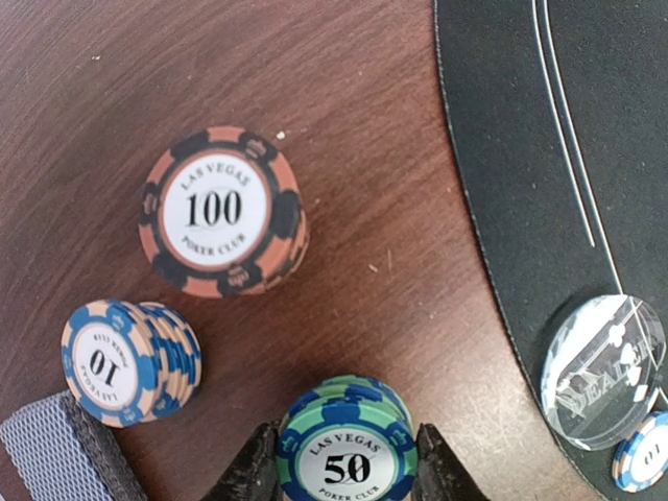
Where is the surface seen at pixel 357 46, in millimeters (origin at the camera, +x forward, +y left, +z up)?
(117, -5, 82)

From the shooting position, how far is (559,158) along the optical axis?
0.366 ft

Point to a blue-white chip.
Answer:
(639, 454)

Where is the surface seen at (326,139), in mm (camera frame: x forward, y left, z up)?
(116, 6, 42)

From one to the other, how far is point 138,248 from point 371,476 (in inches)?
4.36

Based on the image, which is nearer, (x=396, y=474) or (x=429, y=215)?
(x=396, y=474)

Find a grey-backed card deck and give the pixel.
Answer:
(47, 454)

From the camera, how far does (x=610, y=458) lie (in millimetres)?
106

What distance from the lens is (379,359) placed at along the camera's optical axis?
11.3 cm

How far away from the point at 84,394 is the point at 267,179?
9.2 centimetres

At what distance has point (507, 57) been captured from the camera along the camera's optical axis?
11.4 centimetres

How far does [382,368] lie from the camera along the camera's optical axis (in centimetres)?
11.3

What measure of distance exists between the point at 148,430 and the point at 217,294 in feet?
0.286

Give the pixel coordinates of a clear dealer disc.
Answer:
(604, 370)

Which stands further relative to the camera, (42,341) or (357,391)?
(42,341)

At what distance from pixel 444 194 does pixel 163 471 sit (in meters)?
0.153

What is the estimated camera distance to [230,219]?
75mm

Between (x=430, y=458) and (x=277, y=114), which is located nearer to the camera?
(x=430, y=458)

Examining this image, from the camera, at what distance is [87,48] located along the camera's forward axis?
0.399 feet

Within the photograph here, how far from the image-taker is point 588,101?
0.112m
